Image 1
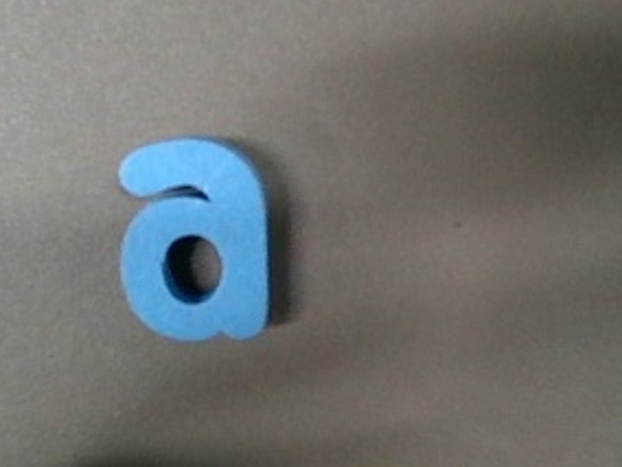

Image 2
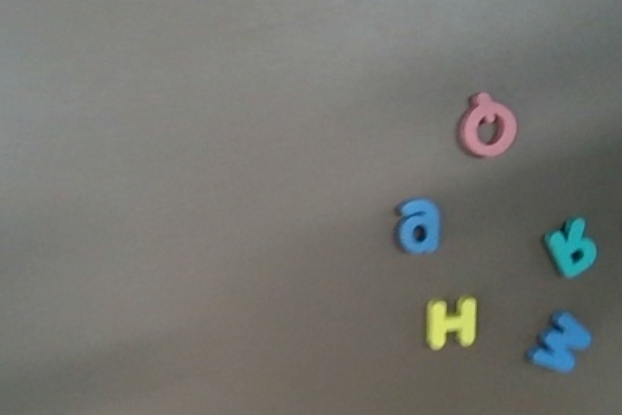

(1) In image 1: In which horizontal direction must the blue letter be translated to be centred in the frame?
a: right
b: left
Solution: a
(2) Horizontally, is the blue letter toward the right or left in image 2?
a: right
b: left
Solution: a
